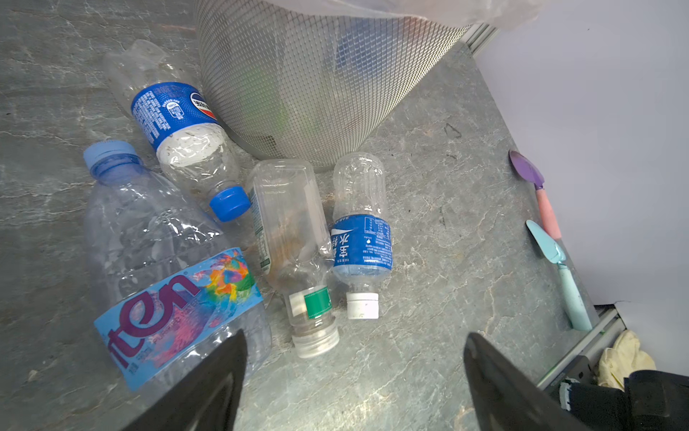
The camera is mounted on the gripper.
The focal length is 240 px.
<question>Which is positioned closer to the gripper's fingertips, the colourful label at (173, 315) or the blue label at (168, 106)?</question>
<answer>The colourful label</answer>
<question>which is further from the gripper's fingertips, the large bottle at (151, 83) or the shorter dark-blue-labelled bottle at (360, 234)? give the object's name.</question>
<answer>The large bottle</answer>
